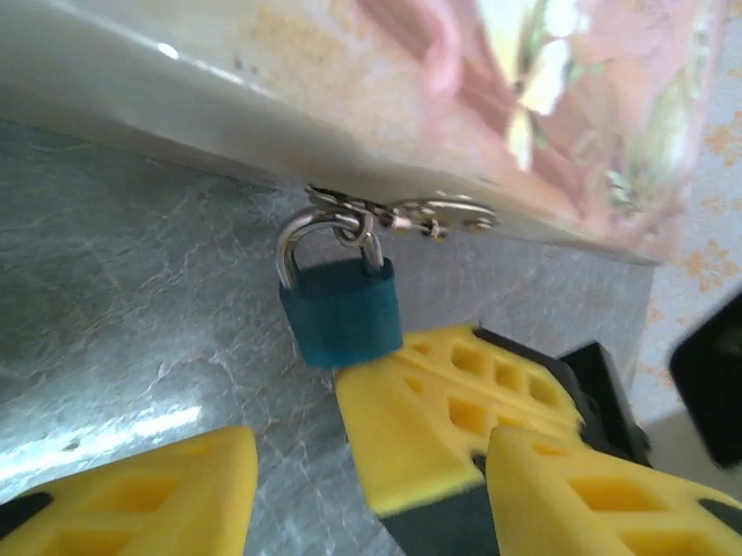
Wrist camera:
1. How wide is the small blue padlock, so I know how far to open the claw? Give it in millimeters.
26mm
